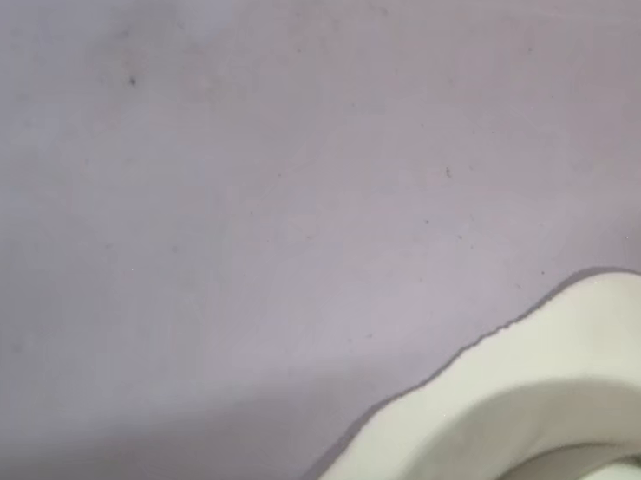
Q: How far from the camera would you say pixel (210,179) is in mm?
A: 113 mm
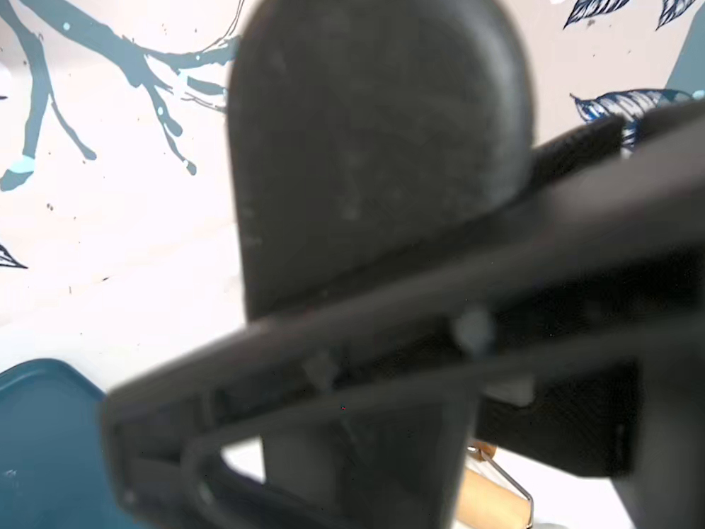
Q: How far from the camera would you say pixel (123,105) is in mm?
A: 539 mm
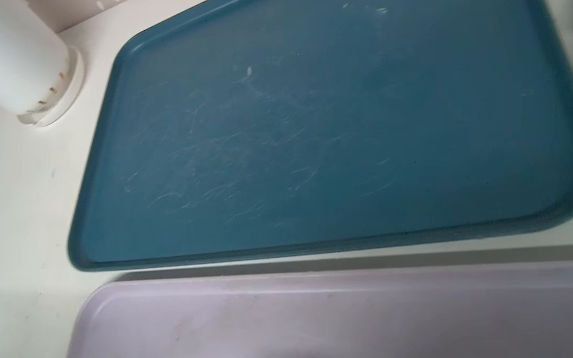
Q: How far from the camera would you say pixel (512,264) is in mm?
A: 195 mm
